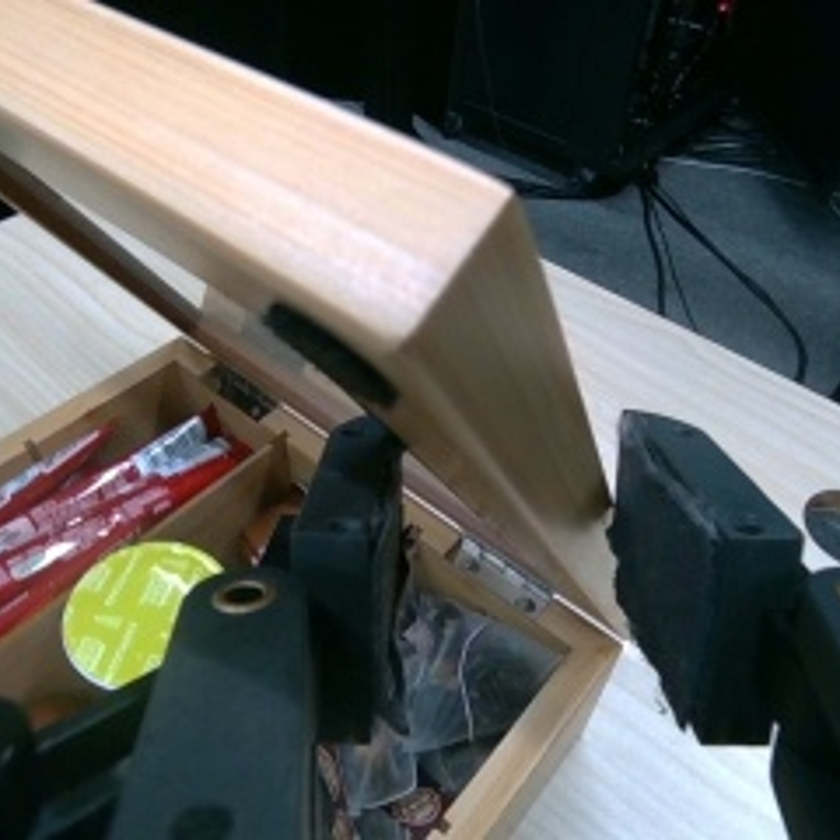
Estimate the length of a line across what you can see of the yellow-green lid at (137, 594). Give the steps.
True size ≈ 4.9 cm
Endpoints: (84, 676), (170, 544)
Apparent size = sqrt((170 - 84)^2 + (676 - 544)^2) = 158 px
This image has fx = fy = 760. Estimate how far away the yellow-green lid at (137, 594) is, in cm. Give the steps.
Depth = focal length * true size / apparent size = 760 * 4.9 / 158 = 23.6 cm
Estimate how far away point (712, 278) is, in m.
1.591
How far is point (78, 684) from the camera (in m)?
0.268
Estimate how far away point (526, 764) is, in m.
0.219
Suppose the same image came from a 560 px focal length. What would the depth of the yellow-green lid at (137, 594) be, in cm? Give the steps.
Depth = focal length * true size / apparent size = 560 * 4.9 / 158 = 17.4 cm
